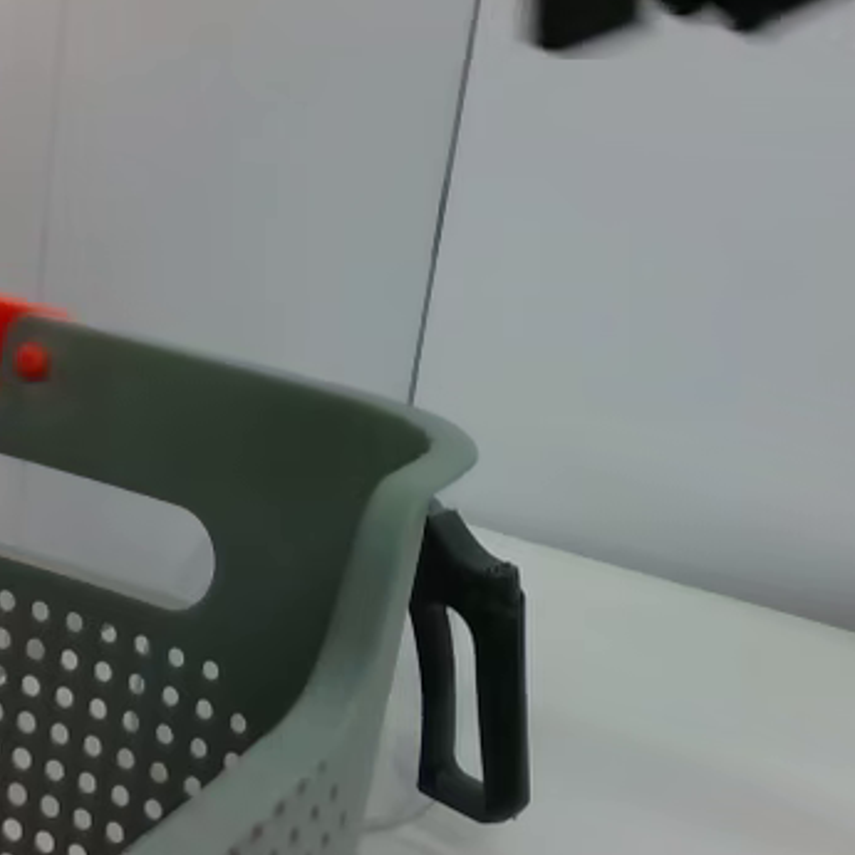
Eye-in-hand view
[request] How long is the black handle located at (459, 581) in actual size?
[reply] about 103 mm
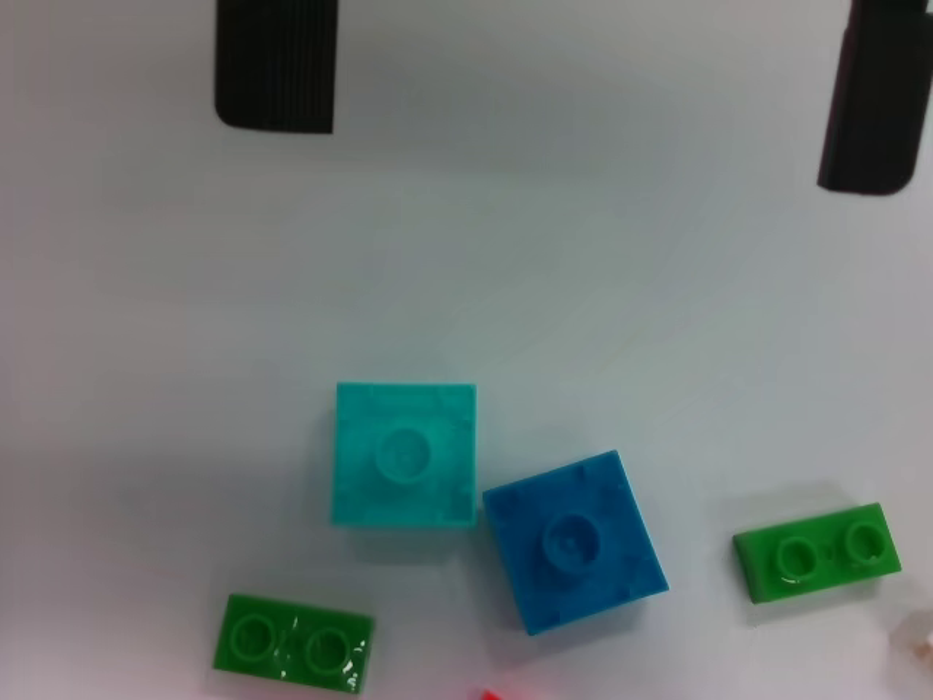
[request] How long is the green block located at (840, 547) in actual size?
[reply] about 32 mm
